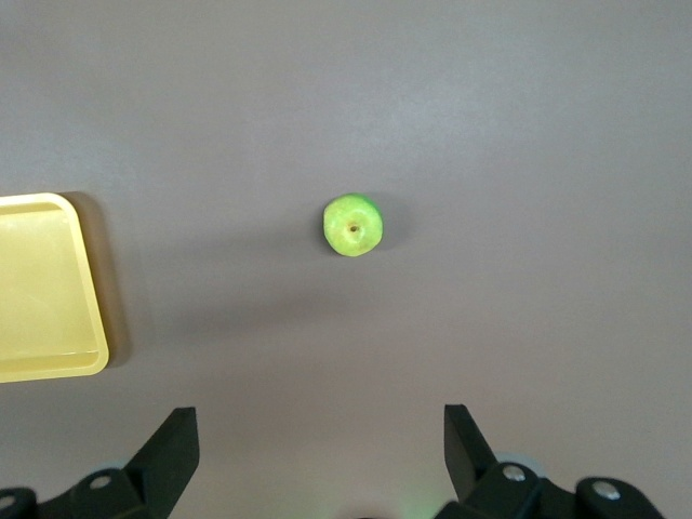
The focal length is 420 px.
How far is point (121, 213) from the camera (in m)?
0.579
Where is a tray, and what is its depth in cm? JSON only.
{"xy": [51, 327], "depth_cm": 61.3}
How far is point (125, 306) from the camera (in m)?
0.610
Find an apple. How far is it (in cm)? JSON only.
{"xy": [351, 215], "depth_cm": 50.6}
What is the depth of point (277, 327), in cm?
61.2
